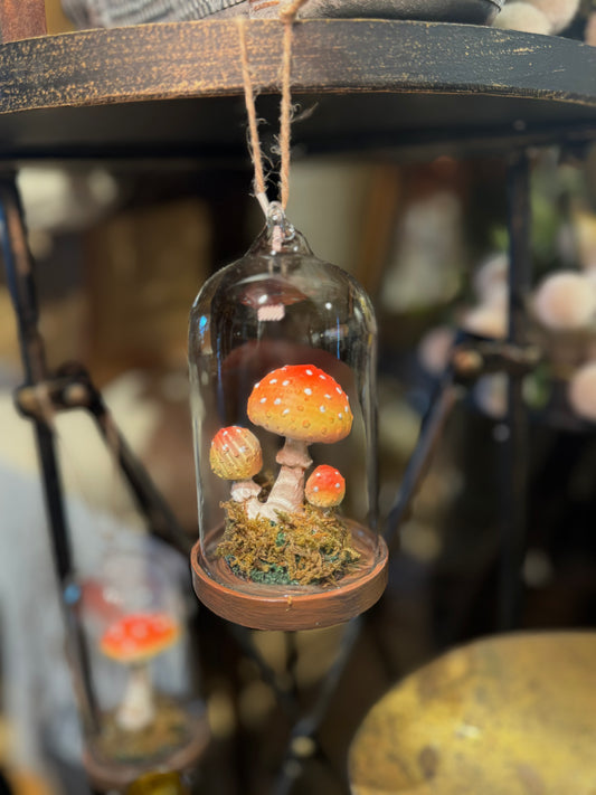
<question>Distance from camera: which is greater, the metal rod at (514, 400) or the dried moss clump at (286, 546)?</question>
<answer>the metal rod</answer>
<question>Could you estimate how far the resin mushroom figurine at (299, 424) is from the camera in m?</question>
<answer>approx. 0.304 m</answer>
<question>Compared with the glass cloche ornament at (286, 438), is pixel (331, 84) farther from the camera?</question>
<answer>no</answer>
